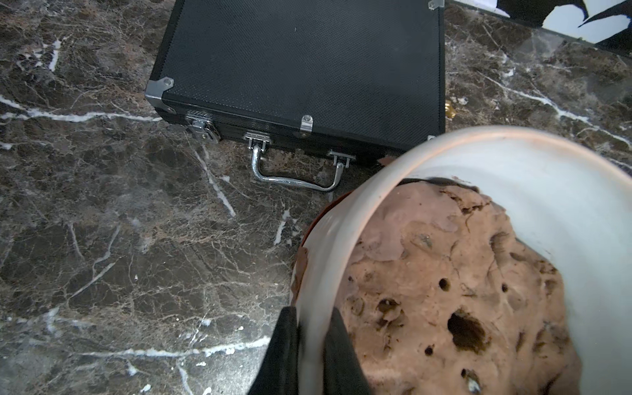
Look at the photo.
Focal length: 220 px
How far apart are the jaw tips and the lumpy brown mass? A rough figure will do.
8 centimeters
The metal handle sideways from the fingers: how far? A rough figure will do.
left by 3 centimeters
how far is the hand from the black case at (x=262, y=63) at the finger tips
A rough figure will do.
22 centimeters
Please report the distance between the lens and the metal handle. A rough figure will do.
25 centimeters
